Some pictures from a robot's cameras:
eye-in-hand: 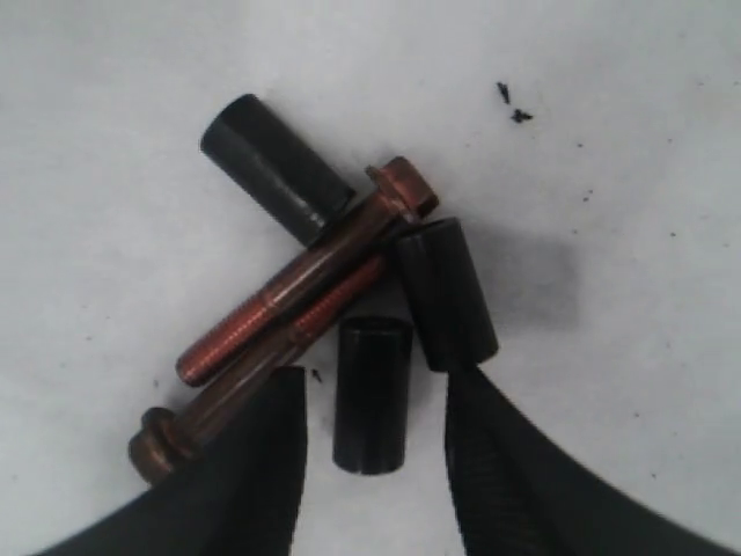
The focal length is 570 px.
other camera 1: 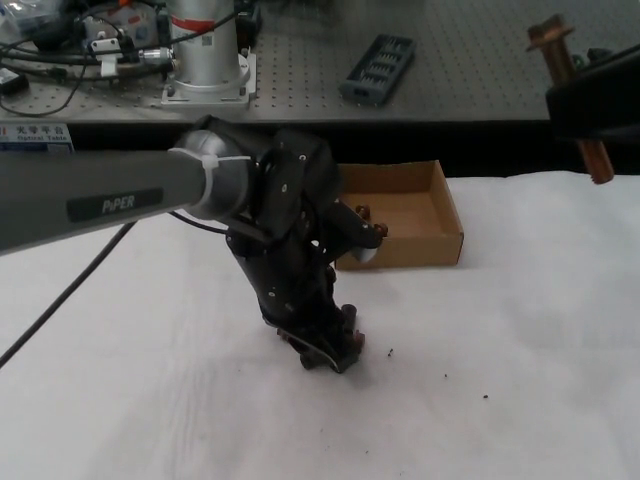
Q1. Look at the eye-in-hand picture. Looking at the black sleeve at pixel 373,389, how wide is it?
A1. 0.7 inches.

